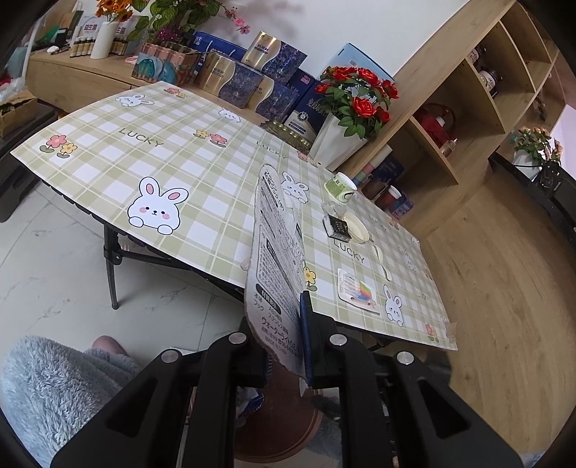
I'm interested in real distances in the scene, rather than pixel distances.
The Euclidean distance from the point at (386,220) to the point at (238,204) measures six hundred thirty-one millimetres.
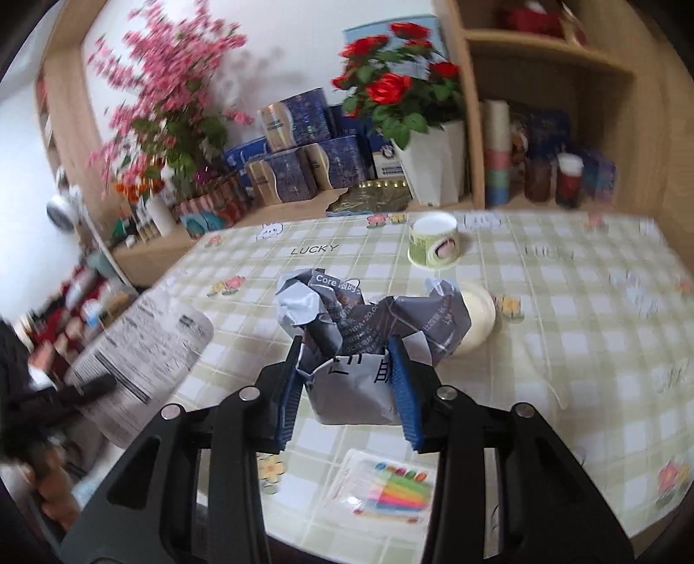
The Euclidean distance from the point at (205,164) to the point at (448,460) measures one thousand two hundred nine millimetres.
